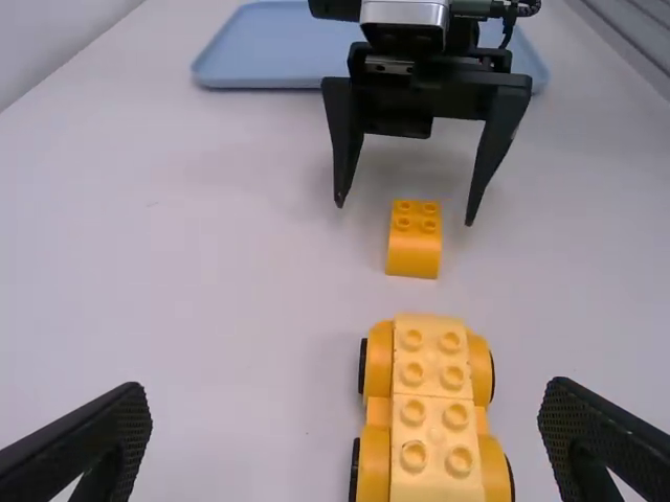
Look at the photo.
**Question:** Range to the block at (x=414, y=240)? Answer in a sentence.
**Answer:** The distance from the camera to the block at (x=414, y=240) is 9.6 in.

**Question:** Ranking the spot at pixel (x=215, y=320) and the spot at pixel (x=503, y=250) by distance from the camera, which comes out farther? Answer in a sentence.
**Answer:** Between the spot at pixel (x=215, y=320) and the spot at pixel (x=503, y=250), the one lying at greater depth is the spot at pixel (x=503, y=250).

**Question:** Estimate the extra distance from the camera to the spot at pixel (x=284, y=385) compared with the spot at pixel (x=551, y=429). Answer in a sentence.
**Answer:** From the camera, the spot at pixel (x=284, y=385) is more distant than the spot at pixel (x=551, y=429) by 4.6 in.

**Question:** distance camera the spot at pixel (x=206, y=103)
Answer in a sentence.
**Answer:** The camera depth at the spot at pixel (x=206, y=103) is 16.3 in.

